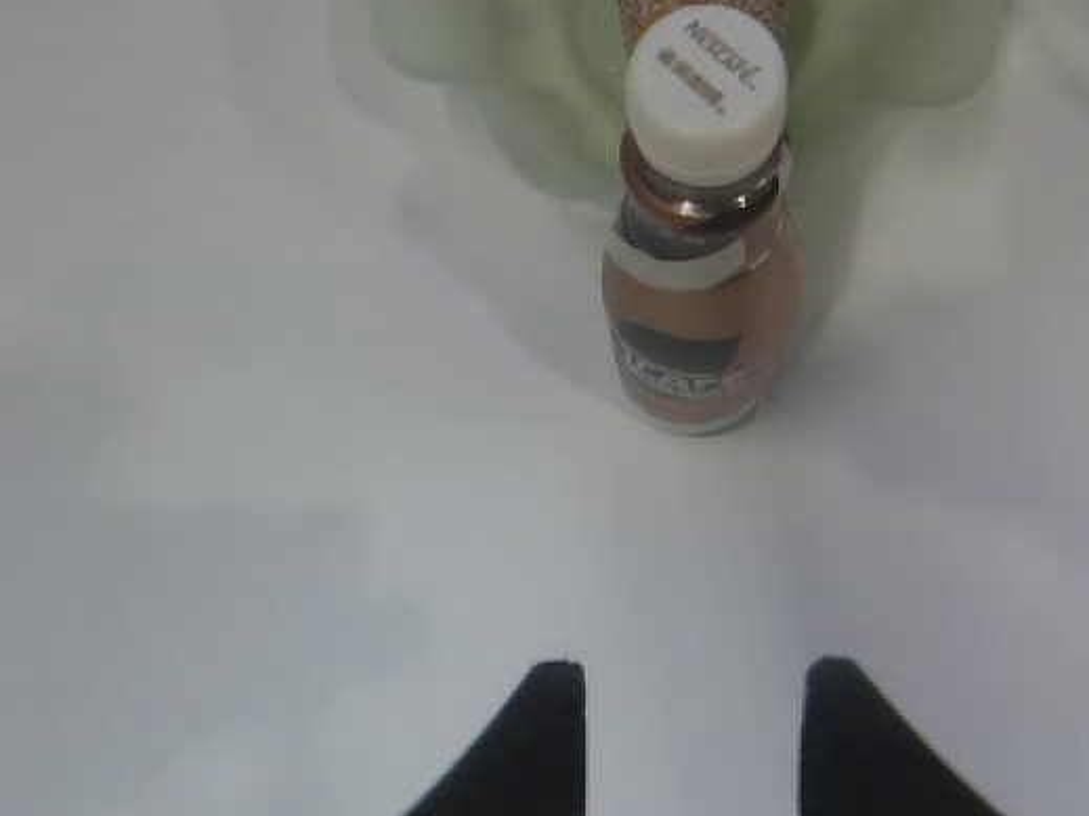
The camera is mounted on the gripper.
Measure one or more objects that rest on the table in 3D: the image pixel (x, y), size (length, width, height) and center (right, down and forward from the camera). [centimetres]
brown coffee bottle: [703, 263]; [4.7, 4.4, 16.7]; [4.3, -2.8, 27.9] cm

